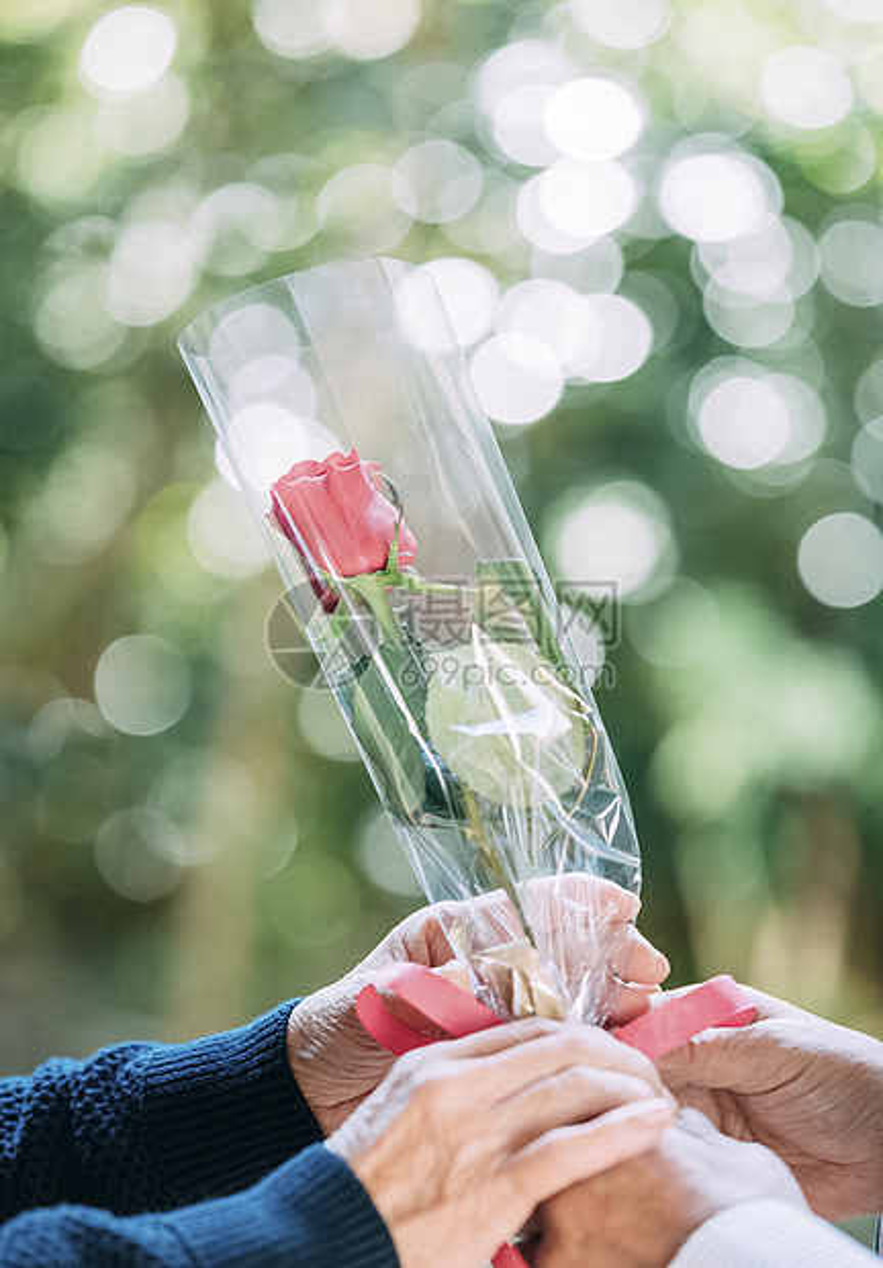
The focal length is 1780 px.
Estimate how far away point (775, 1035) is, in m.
0.828
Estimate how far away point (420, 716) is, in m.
0.783
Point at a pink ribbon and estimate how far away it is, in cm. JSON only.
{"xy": [479, 1017], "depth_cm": 78.8}
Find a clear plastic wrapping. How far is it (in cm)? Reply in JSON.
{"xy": [432, 616], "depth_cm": 79.2}
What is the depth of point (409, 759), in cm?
78.6
